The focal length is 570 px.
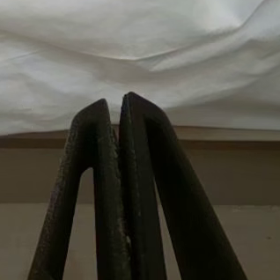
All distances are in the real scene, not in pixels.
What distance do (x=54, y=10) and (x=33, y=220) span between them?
593 millimetres

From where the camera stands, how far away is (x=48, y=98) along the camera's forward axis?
334 millimetres

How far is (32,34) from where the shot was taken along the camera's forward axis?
0.32 metres

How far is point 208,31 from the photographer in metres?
0.31

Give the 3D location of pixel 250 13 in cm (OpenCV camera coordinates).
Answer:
(5.6, -6.6, 30.9)

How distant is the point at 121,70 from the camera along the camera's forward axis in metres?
0.33

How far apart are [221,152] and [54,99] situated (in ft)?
2.00

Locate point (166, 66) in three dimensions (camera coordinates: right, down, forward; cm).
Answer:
(1.3, -4.1, 32.3)

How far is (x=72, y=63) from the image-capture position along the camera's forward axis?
32.2cm

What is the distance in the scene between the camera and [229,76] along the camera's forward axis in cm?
34.2

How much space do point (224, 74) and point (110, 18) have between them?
0.08 meters

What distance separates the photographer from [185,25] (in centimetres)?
31.2

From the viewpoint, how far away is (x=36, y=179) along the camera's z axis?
0.88 m

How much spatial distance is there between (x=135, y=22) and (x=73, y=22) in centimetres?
3.3

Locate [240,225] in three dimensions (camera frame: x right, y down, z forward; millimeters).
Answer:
(148, 128, 891)

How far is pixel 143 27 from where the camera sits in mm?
311
